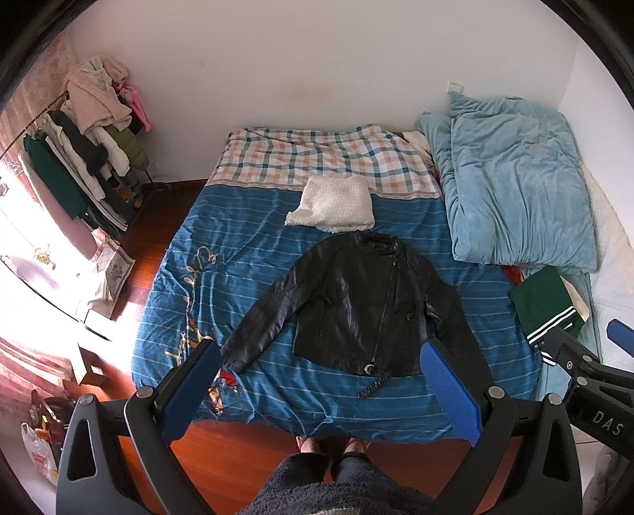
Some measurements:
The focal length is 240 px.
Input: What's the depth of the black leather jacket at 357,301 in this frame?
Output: About 73.8 cm
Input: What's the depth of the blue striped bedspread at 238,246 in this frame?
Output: About 85.3 cm
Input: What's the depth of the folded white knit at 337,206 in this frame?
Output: About 84.7 cm
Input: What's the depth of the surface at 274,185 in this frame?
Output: About 100.0 cm
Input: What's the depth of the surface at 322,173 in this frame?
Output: About 102.9 cm
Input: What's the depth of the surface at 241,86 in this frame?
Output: About 103.8 cm
